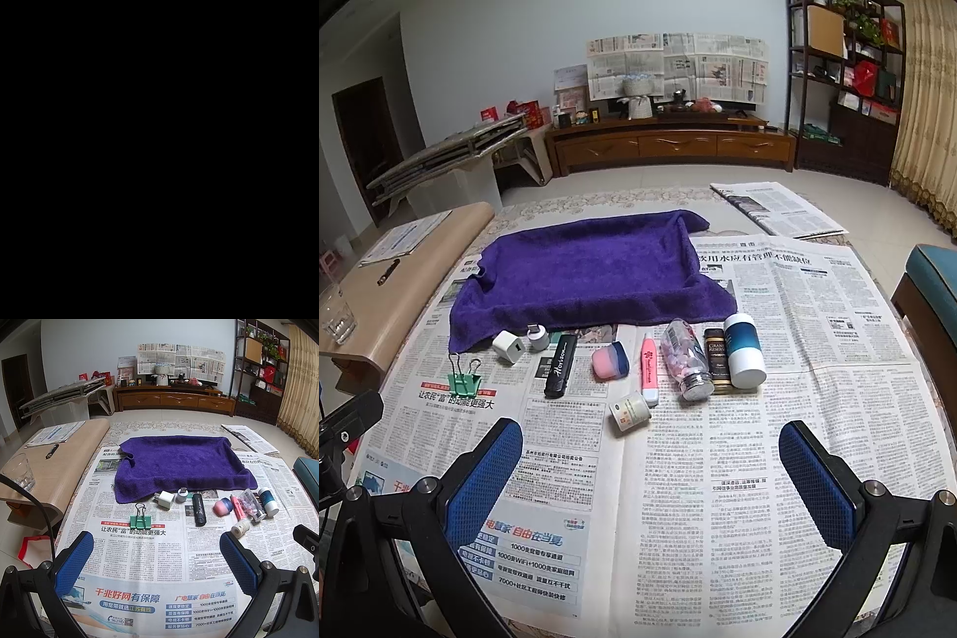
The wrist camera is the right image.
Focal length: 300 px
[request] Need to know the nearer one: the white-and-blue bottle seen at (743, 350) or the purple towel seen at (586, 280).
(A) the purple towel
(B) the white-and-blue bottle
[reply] B
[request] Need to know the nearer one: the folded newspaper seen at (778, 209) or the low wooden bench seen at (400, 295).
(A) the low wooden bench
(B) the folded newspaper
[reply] A
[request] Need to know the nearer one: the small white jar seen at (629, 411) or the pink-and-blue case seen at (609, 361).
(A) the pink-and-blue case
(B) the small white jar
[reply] B
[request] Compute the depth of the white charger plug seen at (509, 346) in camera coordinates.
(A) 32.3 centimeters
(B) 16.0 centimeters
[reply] A
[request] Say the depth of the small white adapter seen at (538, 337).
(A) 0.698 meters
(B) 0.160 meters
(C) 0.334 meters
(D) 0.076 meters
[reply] C
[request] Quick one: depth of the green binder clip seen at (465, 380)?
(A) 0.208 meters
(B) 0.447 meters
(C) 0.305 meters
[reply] C
